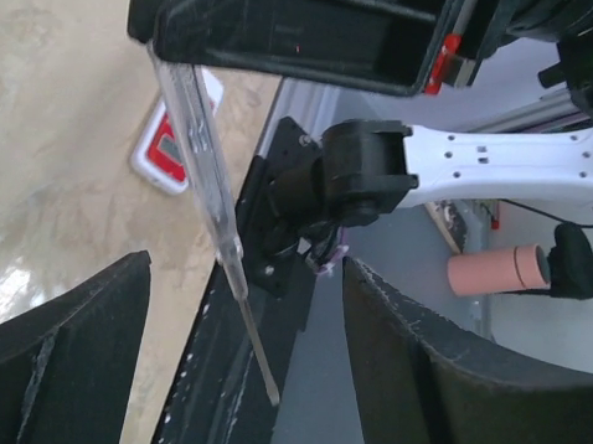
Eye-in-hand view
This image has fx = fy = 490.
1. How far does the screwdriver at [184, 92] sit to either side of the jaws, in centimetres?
left 1.4
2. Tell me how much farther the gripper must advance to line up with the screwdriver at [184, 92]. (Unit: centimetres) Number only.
2.1
